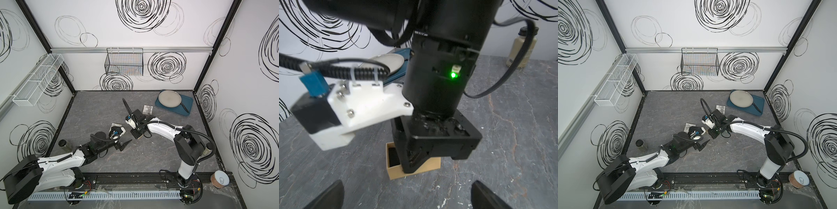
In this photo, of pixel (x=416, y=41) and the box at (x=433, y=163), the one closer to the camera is pixel (x=416, y=41).
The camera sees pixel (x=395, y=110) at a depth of 10.8 centimetres.
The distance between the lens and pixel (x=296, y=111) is 9.2 centimetres.
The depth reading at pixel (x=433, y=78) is 10.5 centimetres.
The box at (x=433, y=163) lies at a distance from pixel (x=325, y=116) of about 18.4 centimetres.
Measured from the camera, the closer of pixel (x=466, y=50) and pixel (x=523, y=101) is pixel (x=466, y=50).
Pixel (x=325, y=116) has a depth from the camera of 9.9 centimetres.
